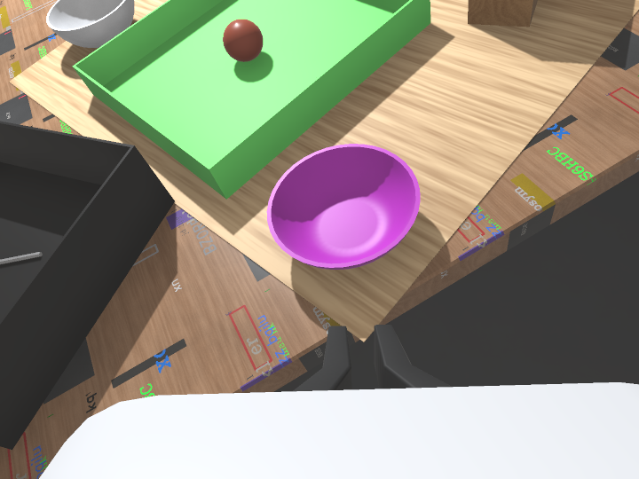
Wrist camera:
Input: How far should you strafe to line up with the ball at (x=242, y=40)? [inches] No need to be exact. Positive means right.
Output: -3
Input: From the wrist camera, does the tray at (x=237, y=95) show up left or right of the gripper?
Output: left
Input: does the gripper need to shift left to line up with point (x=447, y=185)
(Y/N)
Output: N
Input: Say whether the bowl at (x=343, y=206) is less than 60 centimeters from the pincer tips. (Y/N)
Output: Y
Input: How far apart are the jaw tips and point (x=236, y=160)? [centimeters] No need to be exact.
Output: 28
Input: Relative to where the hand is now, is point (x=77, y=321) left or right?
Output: left
